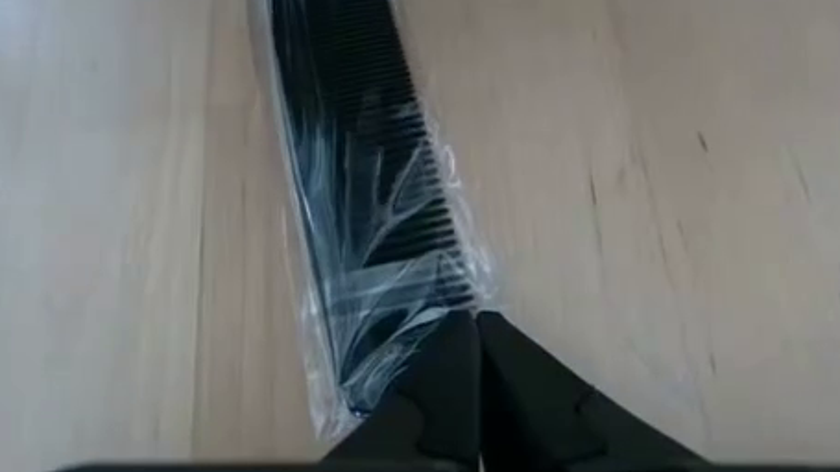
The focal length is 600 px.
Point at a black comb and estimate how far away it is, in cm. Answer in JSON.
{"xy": [390, 268], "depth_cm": 10.5}
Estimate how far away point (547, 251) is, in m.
0.104
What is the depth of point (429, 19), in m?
0.122
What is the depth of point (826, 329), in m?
0.095
